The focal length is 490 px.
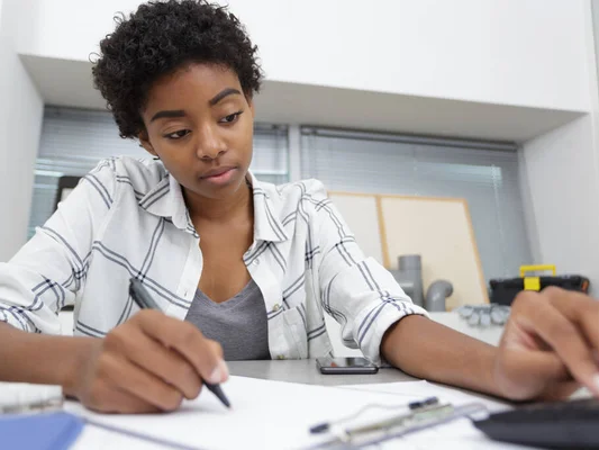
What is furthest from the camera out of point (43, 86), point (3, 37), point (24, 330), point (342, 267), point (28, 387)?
point (43, 86)

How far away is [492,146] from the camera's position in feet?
7.76

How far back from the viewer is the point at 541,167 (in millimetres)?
2279

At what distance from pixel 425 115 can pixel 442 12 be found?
0.41 metres

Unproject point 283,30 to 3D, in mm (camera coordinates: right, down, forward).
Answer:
(-58, -719, 1820)

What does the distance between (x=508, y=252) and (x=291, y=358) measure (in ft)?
5.49

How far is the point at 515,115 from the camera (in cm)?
208

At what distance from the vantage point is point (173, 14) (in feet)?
2.80

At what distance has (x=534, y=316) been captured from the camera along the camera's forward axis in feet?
1.33

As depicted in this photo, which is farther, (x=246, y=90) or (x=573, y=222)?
(x=573, y=222)

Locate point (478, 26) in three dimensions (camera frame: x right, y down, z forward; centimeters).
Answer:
(75, -83, 204)

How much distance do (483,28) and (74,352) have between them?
2075 millimetres

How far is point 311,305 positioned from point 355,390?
513 millimetres

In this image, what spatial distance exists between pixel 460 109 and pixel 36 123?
1.64m

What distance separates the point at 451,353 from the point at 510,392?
0.43 feet

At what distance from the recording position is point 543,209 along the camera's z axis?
2255 millimetres

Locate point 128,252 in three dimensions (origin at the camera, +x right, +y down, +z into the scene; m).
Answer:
(-0.30, 0.05, 0.87)

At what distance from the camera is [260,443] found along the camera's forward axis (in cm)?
31

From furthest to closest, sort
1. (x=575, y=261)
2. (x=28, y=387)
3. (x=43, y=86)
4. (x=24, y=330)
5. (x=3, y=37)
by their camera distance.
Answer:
1. (x=575, y=261)
2. (x=43, y=86)
3. (x=3, y=37)
4. (x=24, y=330)
5. (x=28, y=387)

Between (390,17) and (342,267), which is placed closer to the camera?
(342,267)

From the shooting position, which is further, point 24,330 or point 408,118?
point 408,118

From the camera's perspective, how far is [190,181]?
83cm

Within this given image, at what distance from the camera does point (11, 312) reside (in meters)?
0.65
